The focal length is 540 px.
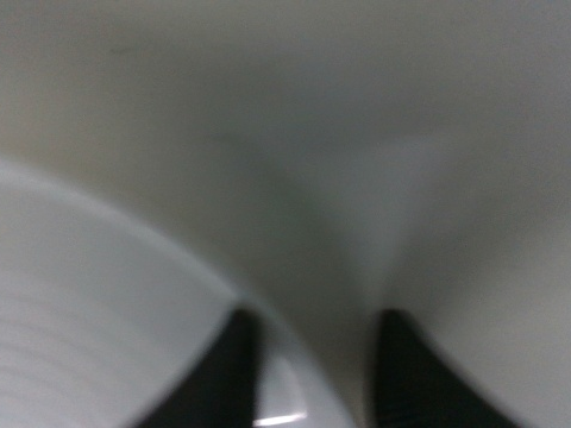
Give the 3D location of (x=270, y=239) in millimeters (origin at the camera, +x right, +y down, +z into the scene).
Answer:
(-3, 6, 124)

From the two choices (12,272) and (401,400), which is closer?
(401,400)

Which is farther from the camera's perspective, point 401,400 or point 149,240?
point 149,240

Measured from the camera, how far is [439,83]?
0.352 ft

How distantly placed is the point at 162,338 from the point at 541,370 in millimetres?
93

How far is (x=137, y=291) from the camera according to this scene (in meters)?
0.130

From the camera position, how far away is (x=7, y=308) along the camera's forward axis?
13.5 centimetres

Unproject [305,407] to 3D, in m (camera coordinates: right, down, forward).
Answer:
(0.005, 0.050, 0.140)

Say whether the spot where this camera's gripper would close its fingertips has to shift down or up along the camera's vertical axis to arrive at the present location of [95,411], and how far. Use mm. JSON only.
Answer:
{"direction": "down", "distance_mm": 22}

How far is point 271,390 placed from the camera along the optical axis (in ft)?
0.461

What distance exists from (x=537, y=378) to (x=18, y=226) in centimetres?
12.9

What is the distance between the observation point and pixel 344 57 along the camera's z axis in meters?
0.107

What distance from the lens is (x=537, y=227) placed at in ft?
0.383

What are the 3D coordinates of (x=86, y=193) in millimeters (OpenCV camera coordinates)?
(-45, -5, 123)

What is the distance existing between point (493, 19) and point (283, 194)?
54 millimetres

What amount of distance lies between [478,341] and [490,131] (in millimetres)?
50

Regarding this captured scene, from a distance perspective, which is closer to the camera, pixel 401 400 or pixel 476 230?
pixel 401 400

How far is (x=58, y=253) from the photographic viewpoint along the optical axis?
12.8 centimetres

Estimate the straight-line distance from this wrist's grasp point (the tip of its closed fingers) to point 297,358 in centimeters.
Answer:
1.8

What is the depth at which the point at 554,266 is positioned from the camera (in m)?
0.120

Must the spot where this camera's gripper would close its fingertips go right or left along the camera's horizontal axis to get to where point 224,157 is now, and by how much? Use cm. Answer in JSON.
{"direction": "left", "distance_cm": 2.0}

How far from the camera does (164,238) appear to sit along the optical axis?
0.124m

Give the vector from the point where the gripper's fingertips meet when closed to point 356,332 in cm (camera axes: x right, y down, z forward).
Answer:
(1.0, -0.2, 1.3)

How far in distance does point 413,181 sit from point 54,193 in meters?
0.080
